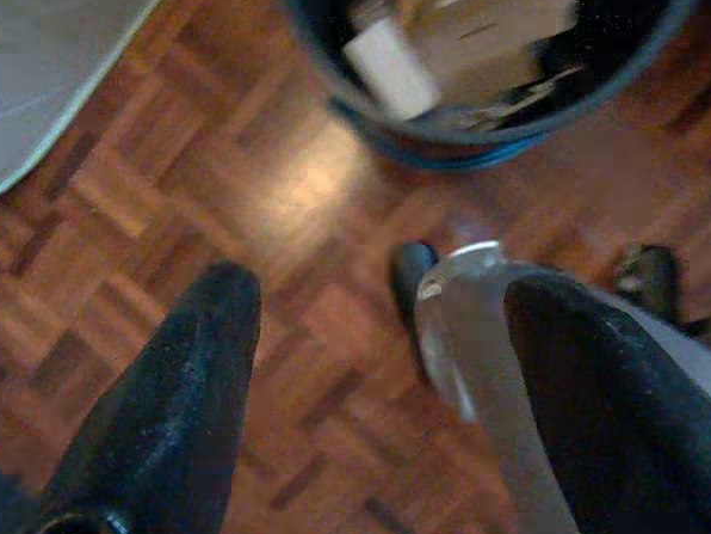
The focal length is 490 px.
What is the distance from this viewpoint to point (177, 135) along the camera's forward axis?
2.164 ft

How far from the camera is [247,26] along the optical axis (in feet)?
2.068

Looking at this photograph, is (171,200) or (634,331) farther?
(171,200)

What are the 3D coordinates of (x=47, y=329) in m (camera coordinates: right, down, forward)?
(-0.466, 0.094, 0.720)

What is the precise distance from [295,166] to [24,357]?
0.515m

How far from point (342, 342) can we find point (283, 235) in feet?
0.553

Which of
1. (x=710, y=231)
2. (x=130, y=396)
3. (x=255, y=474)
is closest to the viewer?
(x=130, y=396)

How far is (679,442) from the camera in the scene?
5.8 centimetres

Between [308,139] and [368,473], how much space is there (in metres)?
0.477

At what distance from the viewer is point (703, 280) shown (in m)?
0.638

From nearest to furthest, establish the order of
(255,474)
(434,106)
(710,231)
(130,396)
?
(130,396), (434,106), (710,231), (255,474)

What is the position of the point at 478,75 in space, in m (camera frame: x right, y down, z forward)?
(0.108, -0.167, 0.421)

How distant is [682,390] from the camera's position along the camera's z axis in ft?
0.207

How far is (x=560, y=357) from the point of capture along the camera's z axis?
0.082m

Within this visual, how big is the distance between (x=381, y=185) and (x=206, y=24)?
1.033 feet

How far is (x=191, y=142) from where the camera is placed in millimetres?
659

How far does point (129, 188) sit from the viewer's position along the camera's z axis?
67.6 centimetres

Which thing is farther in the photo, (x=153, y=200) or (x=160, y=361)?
(x=153, y=200)

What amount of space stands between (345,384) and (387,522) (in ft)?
0.716

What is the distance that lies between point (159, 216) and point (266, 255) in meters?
0.163

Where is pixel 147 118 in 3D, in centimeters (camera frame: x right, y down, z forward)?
(-28.7, -20.4, 65.9)

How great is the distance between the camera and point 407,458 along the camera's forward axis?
683 mm
